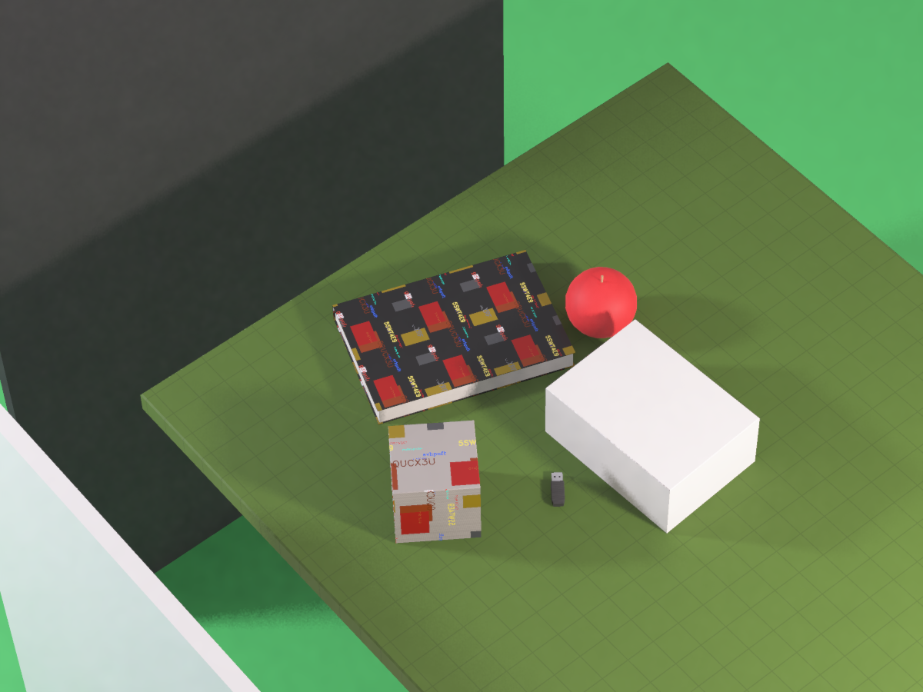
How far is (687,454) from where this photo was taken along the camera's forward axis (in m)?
3.033

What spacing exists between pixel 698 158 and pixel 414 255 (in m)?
0.364

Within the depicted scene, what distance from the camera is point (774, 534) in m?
3.065

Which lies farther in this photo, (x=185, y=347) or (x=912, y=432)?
(x=185, y=347)

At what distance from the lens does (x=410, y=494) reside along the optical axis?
2996 millimetres

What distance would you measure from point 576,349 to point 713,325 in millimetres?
159

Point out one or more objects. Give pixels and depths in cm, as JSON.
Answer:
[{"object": "box", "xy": [434, 481], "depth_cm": 300.0}, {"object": "book", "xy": [453, 336], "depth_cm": 320.4}]

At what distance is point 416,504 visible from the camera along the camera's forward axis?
3010mm

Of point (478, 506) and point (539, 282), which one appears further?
point (539, 282)

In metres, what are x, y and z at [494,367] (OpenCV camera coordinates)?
(0.037, 0.023, 3.177)

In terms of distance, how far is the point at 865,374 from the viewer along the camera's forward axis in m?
3.195

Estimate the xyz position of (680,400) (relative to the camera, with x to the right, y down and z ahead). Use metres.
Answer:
(0.235, 0.059, 3.076)

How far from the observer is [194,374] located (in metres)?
3.209

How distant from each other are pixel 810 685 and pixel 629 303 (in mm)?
495

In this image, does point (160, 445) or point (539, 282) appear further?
point (160, 445)

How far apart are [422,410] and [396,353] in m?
0.072

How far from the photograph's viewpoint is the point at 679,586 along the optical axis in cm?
302.7

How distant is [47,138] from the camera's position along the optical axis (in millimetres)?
3336
